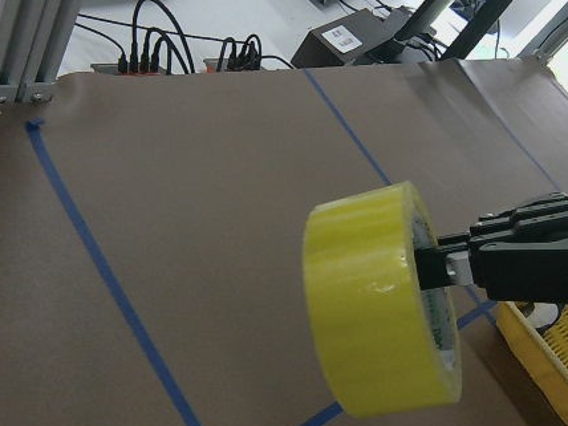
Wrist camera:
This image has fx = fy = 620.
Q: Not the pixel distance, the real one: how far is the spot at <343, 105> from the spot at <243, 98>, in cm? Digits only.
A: 16.6
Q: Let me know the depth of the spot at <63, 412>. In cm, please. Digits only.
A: 42.9
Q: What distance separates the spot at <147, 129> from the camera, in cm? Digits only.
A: 63.0
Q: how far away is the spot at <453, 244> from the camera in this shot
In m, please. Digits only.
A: 0.356
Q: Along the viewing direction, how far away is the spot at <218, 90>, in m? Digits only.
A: 0.725
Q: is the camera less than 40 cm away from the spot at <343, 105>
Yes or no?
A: No
